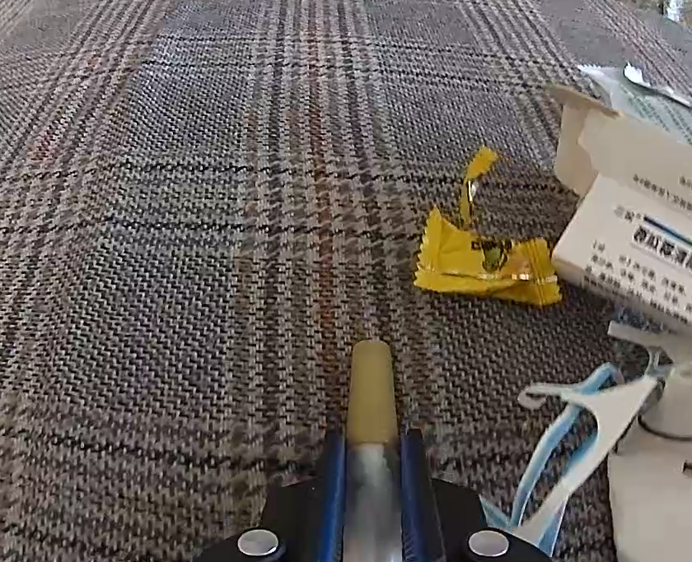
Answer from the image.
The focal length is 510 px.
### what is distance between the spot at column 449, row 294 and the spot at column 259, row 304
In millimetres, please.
58 mm

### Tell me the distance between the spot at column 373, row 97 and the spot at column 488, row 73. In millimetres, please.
69 mm

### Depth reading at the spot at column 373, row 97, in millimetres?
213 mm

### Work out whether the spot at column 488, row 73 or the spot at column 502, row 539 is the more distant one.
the spot at column 488, row 73

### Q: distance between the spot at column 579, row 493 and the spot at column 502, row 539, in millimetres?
63 mm

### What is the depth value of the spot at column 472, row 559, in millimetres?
69 mm

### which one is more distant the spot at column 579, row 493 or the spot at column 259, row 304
the spot at column 259, row 304

